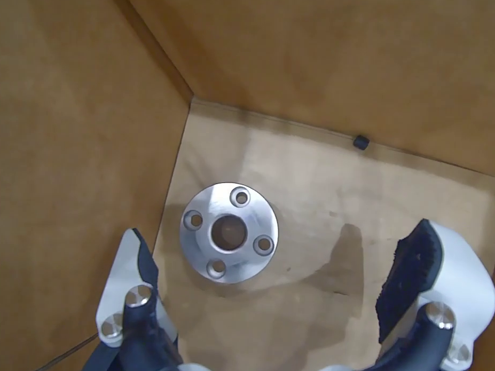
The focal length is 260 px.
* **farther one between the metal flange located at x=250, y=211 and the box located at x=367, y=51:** The metal flange
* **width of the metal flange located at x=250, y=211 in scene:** 6.0 cm
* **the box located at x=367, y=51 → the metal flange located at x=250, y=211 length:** 10.0 cm
